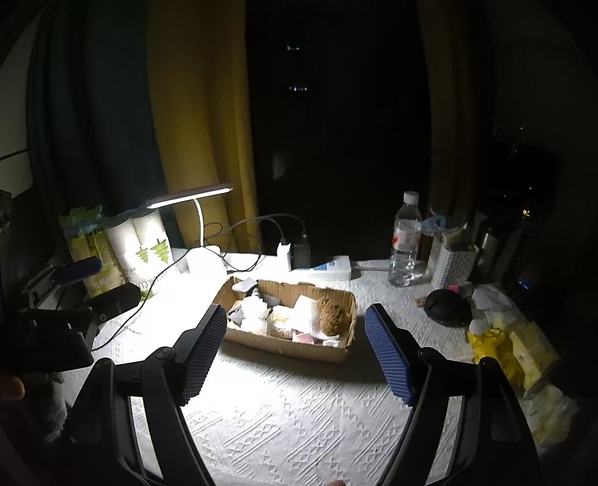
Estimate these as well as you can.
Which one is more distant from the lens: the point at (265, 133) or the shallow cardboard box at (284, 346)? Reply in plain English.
Of the point at (265, 133) and the shallow cardboard box at (284, 346), the camera is farther from the point at (265, 133).
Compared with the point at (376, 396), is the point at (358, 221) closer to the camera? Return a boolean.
false
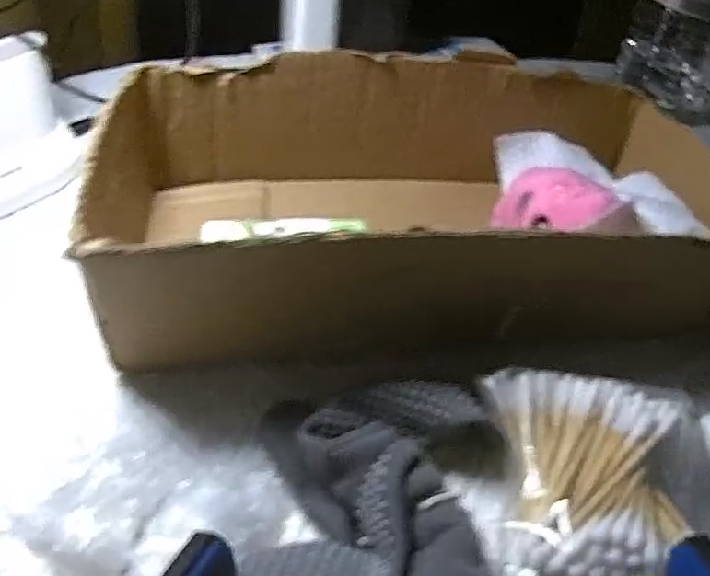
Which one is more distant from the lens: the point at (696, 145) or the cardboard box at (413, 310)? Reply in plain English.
Of the point at (696, 145) and the cardboard box at (413, 310), the camera is farther from the point at (696, 145).
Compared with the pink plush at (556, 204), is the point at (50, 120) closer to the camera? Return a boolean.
false
